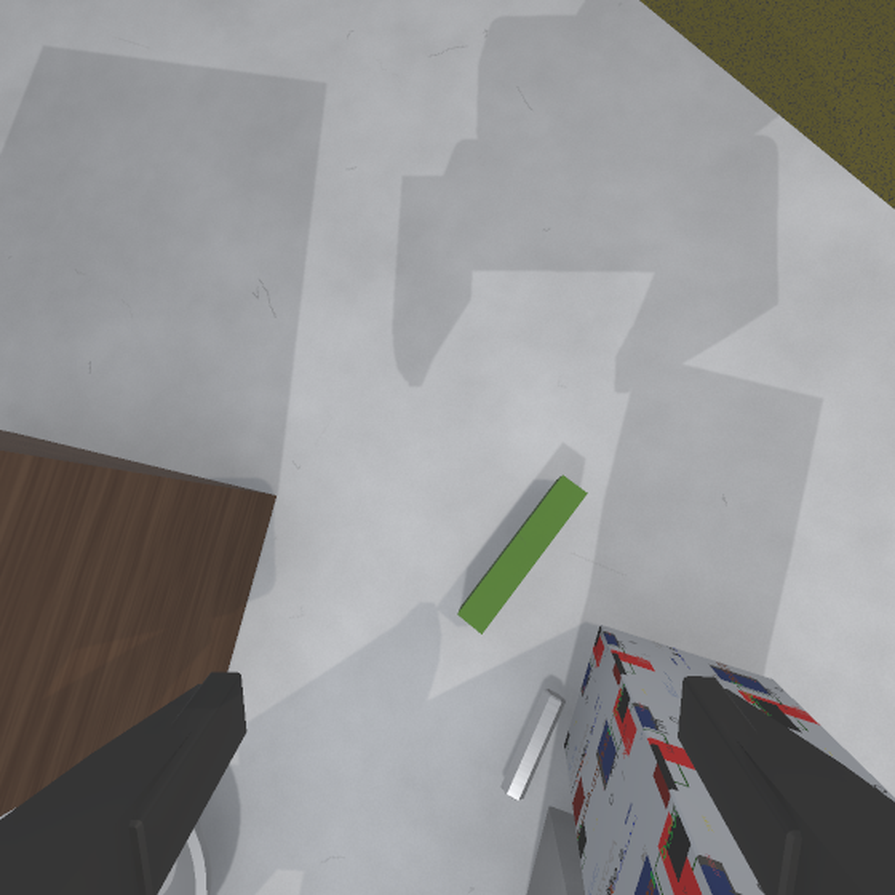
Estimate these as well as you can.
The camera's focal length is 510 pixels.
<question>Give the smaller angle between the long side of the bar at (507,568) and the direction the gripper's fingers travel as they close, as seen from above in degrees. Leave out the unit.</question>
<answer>52</answer>
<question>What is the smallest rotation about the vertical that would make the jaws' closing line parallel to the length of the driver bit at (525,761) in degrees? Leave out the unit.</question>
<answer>64</answer>
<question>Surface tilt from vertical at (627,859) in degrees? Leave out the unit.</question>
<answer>0</answer>
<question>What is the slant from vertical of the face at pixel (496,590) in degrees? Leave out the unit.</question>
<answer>90</answer>
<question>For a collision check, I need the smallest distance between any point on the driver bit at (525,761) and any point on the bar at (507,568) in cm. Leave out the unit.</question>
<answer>3.2</answer>
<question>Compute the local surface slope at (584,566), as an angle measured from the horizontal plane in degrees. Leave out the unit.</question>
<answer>0</answer>
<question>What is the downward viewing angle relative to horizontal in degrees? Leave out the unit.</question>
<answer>79</answer>
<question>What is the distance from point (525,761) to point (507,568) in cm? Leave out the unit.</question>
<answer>7.2</answer>
